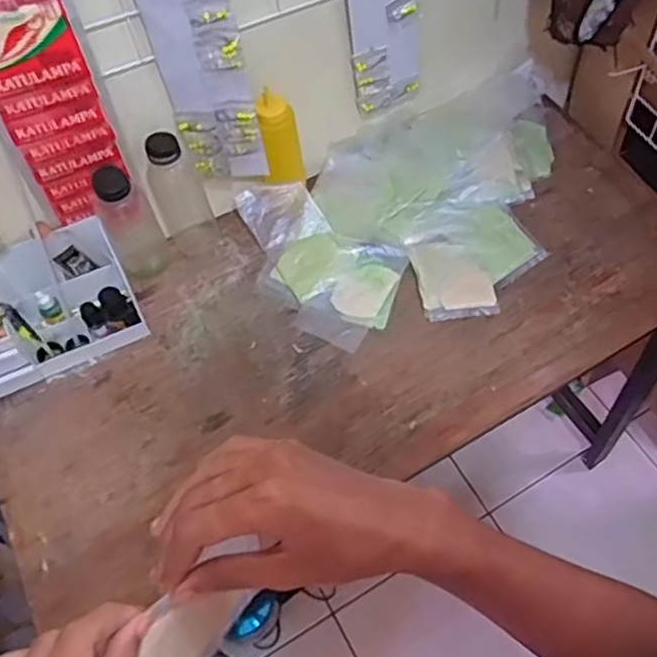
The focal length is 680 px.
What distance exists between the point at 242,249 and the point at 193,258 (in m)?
0.072

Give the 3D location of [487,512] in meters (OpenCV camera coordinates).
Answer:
(0.362, 0.413, 1.515)

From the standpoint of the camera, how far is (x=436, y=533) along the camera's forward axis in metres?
0.384

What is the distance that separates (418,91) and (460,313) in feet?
1.146

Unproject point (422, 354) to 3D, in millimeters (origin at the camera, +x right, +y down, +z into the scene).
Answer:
(128, 35, 906)

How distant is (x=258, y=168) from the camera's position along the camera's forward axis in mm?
965

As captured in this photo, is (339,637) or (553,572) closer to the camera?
(553,572)

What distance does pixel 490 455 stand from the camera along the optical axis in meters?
1.571

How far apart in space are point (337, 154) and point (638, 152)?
0.517 meters

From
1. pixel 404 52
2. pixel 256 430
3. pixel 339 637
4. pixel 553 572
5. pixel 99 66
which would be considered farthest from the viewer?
pixel 339 637

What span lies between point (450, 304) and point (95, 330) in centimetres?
47.0

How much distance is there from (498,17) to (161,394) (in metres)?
0.726

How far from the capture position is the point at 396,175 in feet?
3.344

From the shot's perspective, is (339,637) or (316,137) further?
(339,637)

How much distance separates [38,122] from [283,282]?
353mm

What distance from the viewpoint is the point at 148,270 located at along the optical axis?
0.994 metres

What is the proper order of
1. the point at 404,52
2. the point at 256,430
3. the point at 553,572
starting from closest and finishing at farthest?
the point at 553,572, the point at 256,430, the point at 404,52

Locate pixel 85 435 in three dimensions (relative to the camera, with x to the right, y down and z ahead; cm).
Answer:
(-29.5, 13.2, 88.8)

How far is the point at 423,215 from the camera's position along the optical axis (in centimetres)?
100.7

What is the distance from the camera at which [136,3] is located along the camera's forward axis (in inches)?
29.54

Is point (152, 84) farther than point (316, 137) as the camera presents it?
No

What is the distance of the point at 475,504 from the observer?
152.1 centimetres

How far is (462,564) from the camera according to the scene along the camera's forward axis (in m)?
0.390
